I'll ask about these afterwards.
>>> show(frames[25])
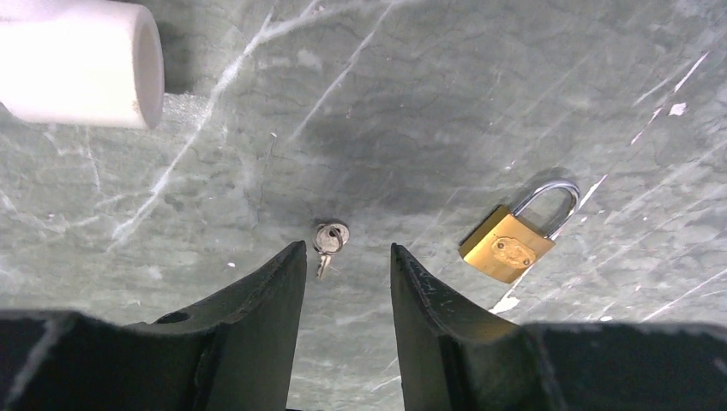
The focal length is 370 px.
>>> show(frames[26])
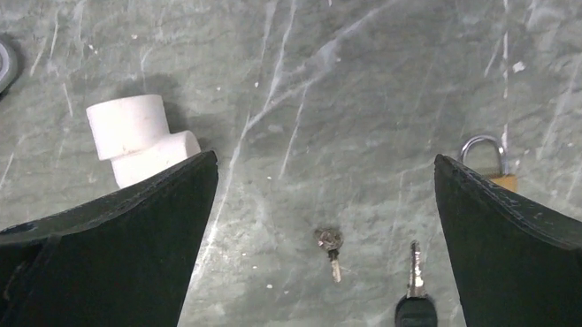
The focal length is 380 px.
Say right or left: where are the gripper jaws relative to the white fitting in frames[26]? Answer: Right
